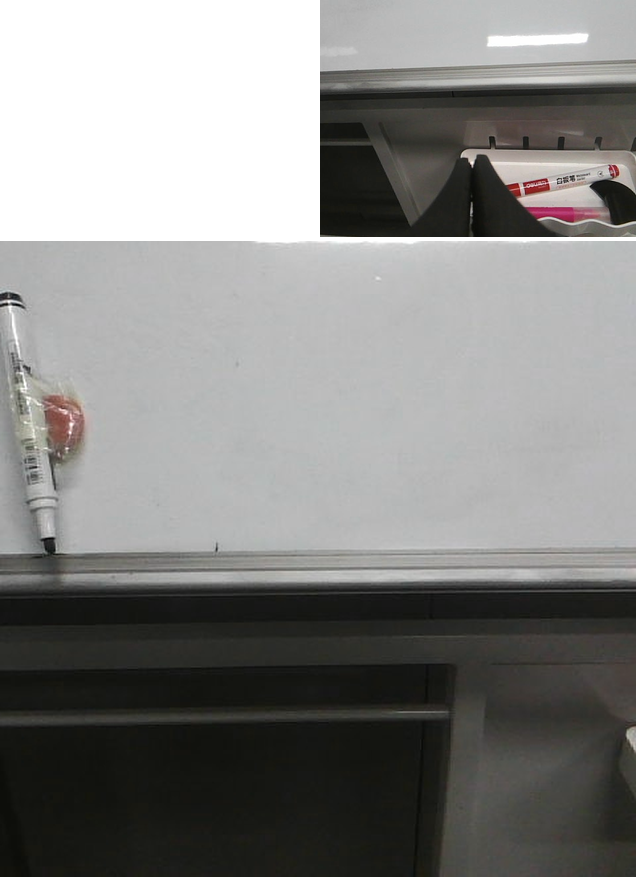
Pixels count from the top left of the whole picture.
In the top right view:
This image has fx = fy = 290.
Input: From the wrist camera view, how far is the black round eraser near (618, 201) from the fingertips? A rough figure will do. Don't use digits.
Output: Twenty-five centimetres
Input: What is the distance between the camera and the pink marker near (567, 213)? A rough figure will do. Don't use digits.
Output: Thirty centimetres
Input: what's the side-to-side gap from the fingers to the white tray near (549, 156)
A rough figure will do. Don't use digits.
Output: Right: nine centimetres
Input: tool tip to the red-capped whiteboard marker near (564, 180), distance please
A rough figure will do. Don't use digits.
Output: Twenty-four centimetres
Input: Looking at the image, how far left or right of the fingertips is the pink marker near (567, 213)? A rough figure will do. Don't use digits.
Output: Right: ten centimetres
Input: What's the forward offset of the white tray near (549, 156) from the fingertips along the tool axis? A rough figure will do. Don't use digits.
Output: Twenty-one centimetres
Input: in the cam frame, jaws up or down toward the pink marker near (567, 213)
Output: Down
